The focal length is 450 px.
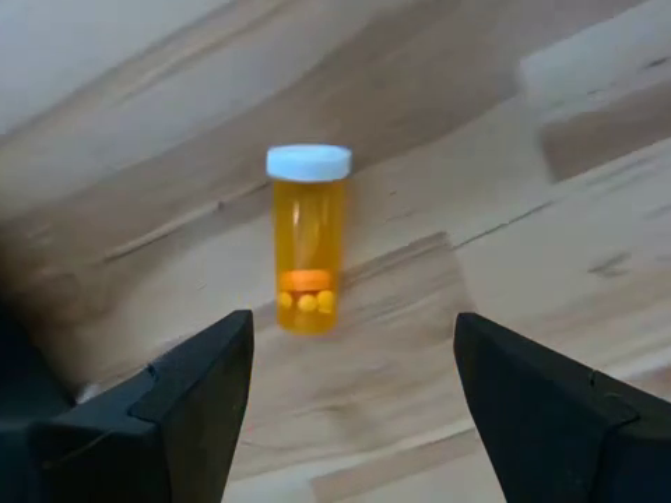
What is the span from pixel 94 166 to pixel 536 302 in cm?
16.8

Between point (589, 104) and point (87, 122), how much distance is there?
167 mm

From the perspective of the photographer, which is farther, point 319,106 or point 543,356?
point 319,106

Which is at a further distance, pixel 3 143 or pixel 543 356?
pixel 3 143

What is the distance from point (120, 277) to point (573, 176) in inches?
6.62

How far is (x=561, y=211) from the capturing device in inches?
6.25

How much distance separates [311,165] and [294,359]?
0.269 feet

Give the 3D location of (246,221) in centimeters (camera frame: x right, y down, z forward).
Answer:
(-3.2, -1.1, 16.3)

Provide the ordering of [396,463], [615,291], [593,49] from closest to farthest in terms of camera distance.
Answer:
[593,49], [615,291], [396,463]

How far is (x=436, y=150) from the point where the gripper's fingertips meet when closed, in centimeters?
7.4

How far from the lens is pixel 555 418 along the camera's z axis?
7.1 centimetres

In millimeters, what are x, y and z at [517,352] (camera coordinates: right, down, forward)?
(33, 19, 84)

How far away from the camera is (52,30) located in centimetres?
14.3

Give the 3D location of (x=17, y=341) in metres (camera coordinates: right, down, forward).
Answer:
(-0.121, 0.034, 0.167)

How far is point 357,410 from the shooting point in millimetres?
189

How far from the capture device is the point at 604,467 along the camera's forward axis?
0.06 meters

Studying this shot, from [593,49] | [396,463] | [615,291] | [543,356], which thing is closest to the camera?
[543,356]

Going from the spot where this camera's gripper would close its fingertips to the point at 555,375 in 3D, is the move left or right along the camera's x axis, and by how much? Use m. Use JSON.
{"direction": "right", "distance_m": 0.029}

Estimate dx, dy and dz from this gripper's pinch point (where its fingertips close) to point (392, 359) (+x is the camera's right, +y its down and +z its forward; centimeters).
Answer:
(1.6, 2.3, 7.1)

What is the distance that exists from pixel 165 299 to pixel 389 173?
0.10 metres

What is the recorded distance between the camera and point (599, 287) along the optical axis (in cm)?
16.7

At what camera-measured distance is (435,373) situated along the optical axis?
0.18 m

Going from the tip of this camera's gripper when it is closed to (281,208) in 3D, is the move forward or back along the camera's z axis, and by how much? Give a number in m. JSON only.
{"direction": "forward", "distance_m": 0.043}

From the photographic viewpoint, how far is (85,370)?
0.613 feet

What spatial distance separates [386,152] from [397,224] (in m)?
0.03

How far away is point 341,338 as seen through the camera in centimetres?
17.8
